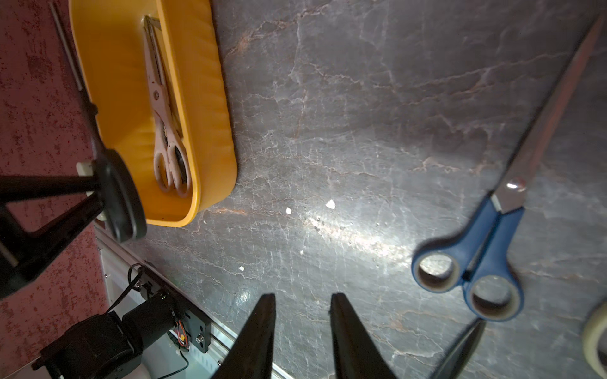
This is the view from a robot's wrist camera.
Q1. Estimate the left/right move needed to align the gripper with the blue scissors. (Unit: mm) Number only. Count right as positive.
A1. +126

Q2. Measure how far the blue scissors sits above or below the gripper's centerline in the wrist view. (Unit: mm) Number only. Positive means down.
A2. -6

Q3. Would the blue scissors remain out ahead of the end effector after it moves 20 mm forward? (Y/N)
A3. Y

